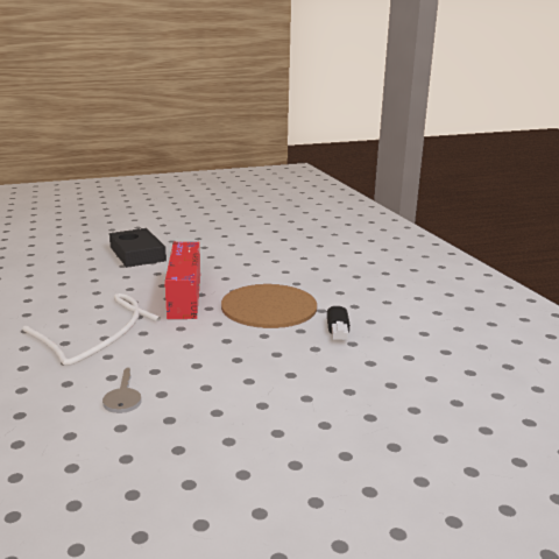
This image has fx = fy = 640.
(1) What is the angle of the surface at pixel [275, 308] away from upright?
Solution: ~90 degrees
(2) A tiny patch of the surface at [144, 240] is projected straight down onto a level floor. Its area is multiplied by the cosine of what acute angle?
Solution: ~0 degrees
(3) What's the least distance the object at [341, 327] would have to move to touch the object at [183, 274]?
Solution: ~111 mm
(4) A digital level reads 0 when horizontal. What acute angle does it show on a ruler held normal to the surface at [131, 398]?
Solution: ~89 degrees
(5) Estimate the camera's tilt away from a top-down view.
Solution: ~67 degrees
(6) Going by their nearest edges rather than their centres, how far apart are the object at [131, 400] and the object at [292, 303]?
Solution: ~112 mm
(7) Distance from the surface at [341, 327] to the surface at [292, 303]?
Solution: ~74 mm
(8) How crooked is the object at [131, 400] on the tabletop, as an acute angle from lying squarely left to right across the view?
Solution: ~66 degrees
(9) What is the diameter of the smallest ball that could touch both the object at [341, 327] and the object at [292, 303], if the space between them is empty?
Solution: ~13 mm
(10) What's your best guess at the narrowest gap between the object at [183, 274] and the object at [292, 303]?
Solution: ~21 mm
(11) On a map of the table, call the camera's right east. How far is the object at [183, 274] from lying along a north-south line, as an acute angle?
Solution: ~5 degrees
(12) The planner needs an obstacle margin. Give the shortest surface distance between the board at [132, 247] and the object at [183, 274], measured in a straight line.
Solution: ~45 mm
